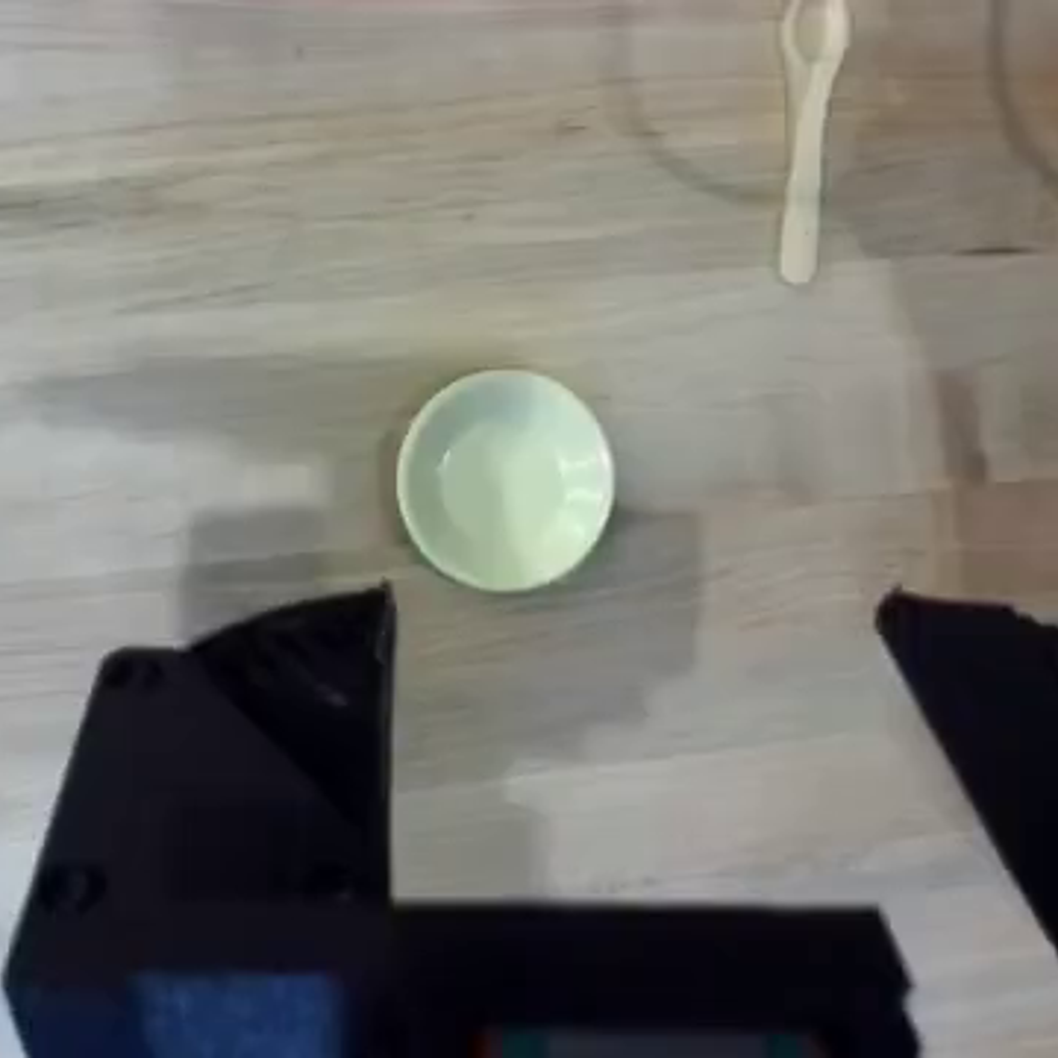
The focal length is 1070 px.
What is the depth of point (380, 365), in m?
0.39
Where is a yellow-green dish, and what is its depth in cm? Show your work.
Position in the image: (504, 480)
Edge pixels: (505, 371), (505, 592)
Span in pixels = 592 - 371 = 221 px
Physical span ≈ 8.0 cm
Depth = focal length * physical span / span in pixels = 1070 * 8.0 / 221 = 38.7 cm
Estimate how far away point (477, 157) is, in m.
0.39
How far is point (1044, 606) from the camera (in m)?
0.43
